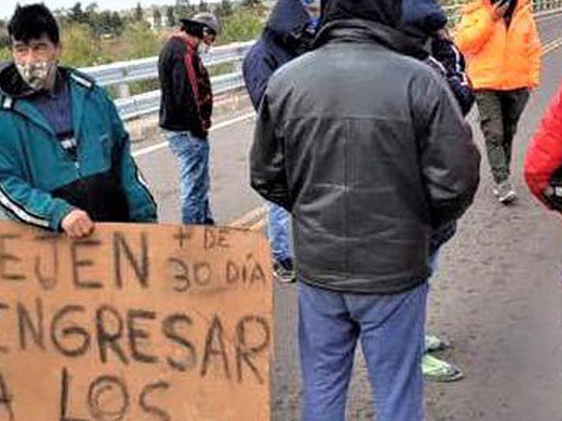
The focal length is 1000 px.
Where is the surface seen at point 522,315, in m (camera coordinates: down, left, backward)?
(0.60, -1.38, -5.75)

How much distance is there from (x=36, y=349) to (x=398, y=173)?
151 centimetres

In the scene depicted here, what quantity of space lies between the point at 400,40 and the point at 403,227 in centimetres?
60

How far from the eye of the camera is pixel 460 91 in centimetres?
481

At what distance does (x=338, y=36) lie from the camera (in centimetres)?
317

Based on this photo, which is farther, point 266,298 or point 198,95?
point 198,95

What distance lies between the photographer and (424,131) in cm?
312

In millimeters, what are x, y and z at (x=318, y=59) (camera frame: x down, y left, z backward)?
(-478, -118, -3164)

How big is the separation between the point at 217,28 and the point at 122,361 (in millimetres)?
4134

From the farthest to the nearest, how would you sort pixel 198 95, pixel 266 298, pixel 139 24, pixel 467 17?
pixel 139 24 → pixel 467 17 → pixel 198 95 → pixel 266 298

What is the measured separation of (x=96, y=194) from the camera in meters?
3.97

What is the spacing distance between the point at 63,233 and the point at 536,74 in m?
5.36

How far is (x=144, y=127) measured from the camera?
1496 centimetres

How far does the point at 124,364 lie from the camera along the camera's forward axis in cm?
358

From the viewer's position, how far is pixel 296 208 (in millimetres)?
3340

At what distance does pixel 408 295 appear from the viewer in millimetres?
3274

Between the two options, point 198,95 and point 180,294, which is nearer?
point 180,294

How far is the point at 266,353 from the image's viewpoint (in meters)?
3.36

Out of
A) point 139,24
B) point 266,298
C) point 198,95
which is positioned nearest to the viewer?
point 266,298

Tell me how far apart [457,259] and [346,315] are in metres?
3.81

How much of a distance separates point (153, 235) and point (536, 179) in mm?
1337

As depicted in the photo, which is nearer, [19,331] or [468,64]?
[19,331]

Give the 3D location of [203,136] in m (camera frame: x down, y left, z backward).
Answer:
(-0.53, 0.55, -7.20)
